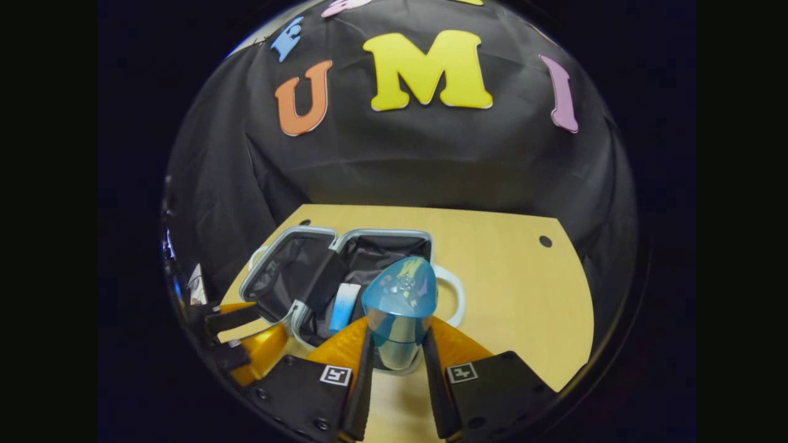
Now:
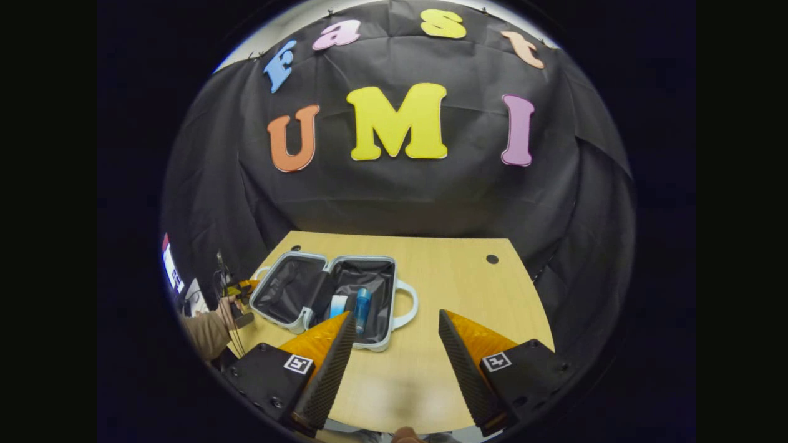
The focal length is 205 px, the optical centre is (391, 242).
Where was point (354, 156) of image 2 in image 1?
[375, 106]
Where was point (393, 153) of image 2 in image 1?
[425, 99]
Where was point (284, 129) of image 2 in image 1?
[292, 91]
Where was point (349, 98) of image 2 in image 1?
[366, 46]
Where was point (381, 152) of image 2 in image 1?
[409, 99]
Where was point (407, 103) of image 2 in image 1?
[437, 47]
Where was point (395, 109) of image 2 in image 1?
[424, 52]
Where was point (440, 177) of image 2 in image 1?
[484, 131]
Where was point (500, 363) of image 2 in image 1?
on the gripper
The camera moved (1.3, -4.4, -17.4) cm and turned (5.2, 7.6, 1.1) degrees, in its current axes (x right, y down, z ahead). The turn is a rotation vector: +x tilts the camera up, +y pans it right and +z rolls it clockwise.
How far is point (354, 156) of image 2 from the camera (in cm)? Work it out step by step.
In image 1: (375, 106)
Lens distortion: too large to triangulate
Depth ≈ 74.0 cm
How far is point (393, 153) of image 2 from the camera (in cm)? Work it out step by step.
In image 1: (425, 99)
Lens distortion: too large to triangulate
Depth ≈ 71.3 cm
